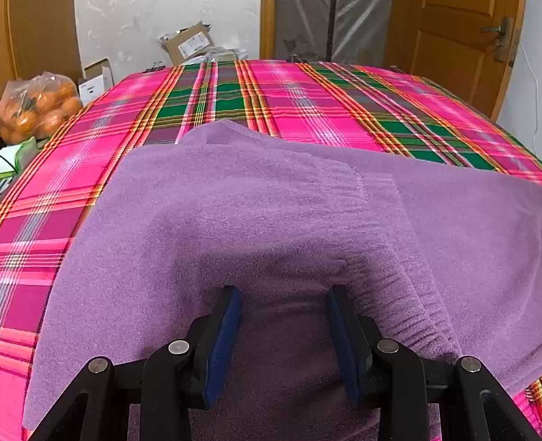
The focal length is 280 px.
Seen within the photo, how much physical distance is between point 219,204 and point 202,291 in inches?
1.99

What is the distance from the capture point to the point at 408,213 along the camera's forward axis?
167mm

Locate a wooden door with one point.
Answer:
[461,0]

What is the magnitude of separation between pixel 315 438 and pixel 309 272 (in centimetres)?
7.4

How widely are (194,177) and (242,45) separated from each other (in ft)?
4.278

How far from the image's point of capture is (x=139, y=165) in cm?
18.2

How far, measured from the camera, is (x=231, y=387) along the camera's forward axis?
94 millimetres

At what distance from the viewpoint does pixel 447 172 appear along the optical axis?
0.198 meters

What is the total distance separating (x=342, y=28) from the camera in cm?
137.5

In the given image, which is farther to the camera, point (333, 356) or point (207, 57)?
point (207, 57)

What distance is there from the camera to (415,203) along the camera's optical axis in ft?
0.572

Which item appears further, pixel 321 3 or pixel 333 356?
pixel 321 3

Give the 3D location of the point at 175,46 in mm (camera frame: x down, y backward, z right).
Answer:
(-774, -1016, -437)

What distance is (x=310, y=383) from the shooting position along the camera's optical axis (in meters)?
0.097

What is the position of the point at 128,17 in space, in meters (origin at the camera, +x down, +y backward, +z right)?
(-0.979, -0.957, -0.714)

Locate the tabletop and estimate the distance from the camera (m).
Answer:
(289, 100), 0.348 m

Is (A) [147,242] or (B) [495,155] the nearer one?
(A) [147,242]

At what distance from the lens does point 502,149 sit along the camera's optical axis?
0.300 metres

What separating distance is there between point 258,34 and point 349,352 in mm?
1433
